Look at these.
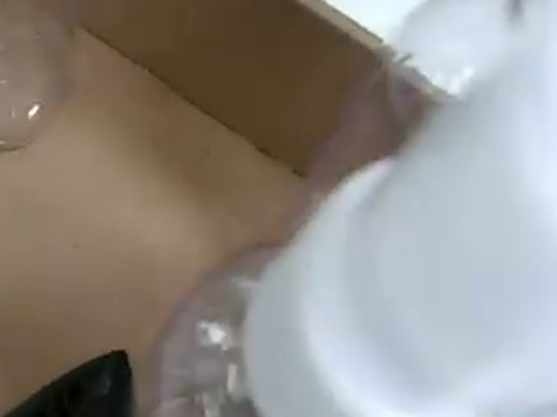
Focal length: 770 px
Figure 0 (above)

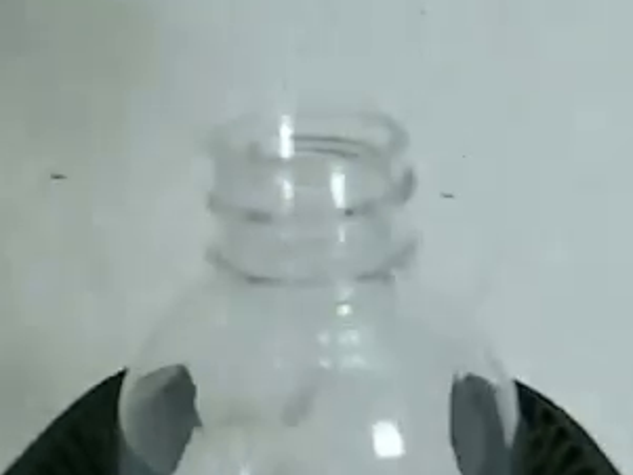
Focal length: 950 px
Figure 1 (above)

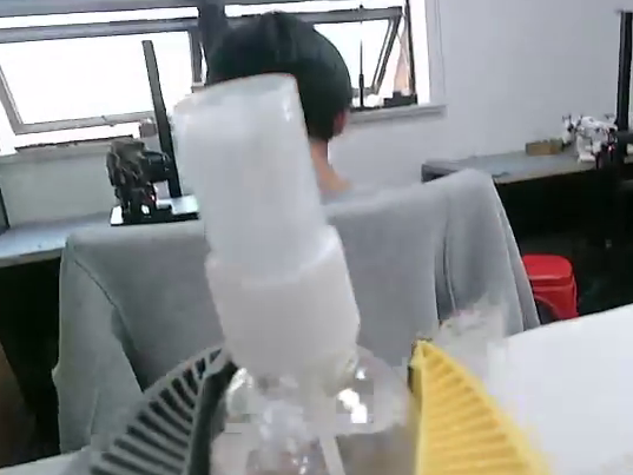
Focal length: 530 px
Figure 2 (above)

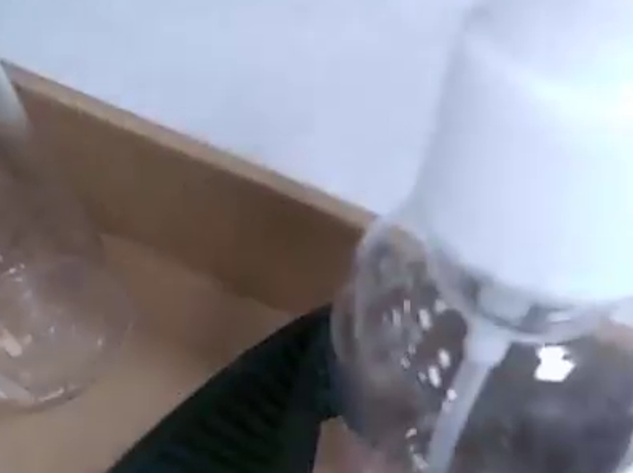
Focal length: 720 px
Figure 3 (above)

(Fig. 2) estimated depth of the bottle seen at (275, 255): 9 cm
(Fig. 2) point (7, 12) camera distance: 204 cm
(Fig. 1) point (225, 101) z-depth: 19 cm
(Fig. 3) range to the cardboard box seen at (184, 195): 19 cm
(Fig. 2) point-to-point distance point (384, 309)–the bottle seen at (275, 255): 51 cm
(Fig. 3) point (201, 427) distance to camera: 10 cm
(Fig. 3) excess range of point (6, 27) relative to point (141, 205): 8 cm
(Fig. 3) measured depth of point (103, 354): 20 cm
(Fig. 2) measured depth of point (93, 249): 52 cm
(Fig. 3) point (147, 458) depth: 9 cm
